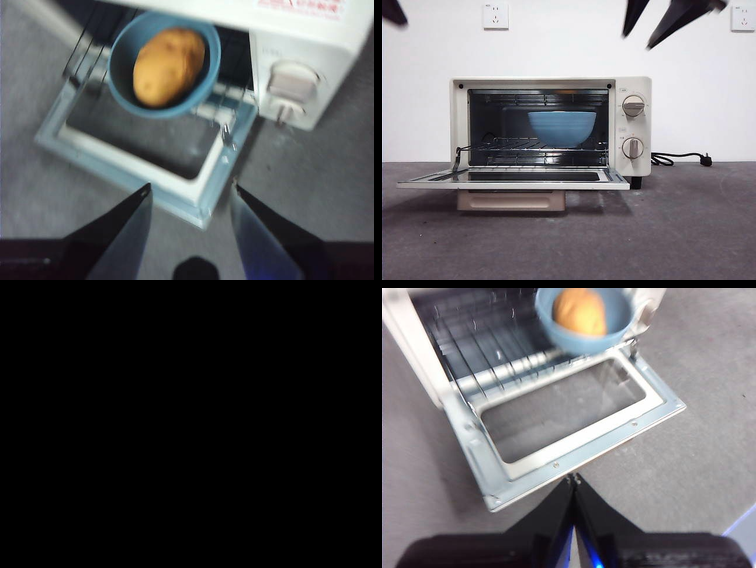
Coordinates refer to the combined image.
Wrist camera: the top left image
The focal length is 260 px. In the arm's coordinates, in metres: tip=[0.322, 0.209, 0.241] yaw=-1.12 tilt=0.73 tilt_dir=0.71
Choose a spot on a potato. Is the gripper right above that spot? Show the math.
Potato: at (166, 65)
Going straight down, the gripper lands at: (228, 214)
Gap right in the picture ≈ -0.045 m
Gap up in the picture ≈ 0.139 m
Picture right, in the arm's axes = (cos(yaw), sin(yaw)) = (cos(-1.12), sin(-1.12)) = (0.436, -0.900)
Picture up, in the arm's axes = (-sin(yaw), cos(yaw)) = (0.900, 0.436)
Move = gap right × picture right + gap up × picture up = -0.045 × (0.436, -0.900) + 0.139 × (0.900, 0.436) = (0.105, 0.101) m
New position = tip + move = (0.322, 0.209) + (0.105, 0.101) = (0.427, 0.310) m
Distance to move = √(0.105² + 0.101²) = 0.146 m
Lined up (within 0.02 m)? 0.146 ≥ 0.02, so no
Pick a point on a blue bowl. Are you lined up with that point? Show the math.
Blue bowl: at (117, 76)
Going straight down, the gripper lands at: (228, 214)
Gap right in the picture ≈ -0.107 m
Gap up in the picture ≈ 0.142 m
Picture right, in the arm's axes = (cos(yaw), sin(yaw)) = (cos(-1.12), sin(-1.12)) = (0.436, -0.900)
Picture up, in the arm's axes = (-sin(yaw), cos(yaw)) = (0.900, 0.436)
Move = gap right × picture right + gap up × picture up = -0.107 × (0.436, -0.900) + 0.142 × (0.900, 0.436) = (0.081, 0.158) m
New position = tip + move = (0.322, 0.209) + (0.081, 0.158) = (0.403, 0.367) m
Distance to move = √(0.081² + 0.158²) = 0.178 m
Lined up (within 0.02 m)? 0.178 ≥ 0.02, so no
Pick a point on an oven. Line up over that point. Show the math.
Oven: at (304, 65)
Going straight down, the gripper lands at: (228, 214)
Gap right in the picture ≈ 0.073 m
Gap up in the picture ≈ 0.095 m
Picture right, in the arm's axes = (cos(yaw), sin(yaw)) = (cos(-1.12), sin(-1.12)) = (0.436, -0.900)
Picture up, in the arm's axes = (-sin(yaw), cos(yaw)) = (0.900, 0.436)
Move = gap right × picture right + gap up × picture up = 0.073 × (0.436, -0.900) + 0.095 × (0.900, 0.436) = (0.117, -0.024) m
New position = tip + move = (0.322, 0.209) + (0.117, -0.024) = (0.439, 0.185) m
Distance to move = √(0.117² + (-0.024)²) = 0.119 m
Lined up already (within 0.02 m)? 0.119 ≥ 0.02, so no
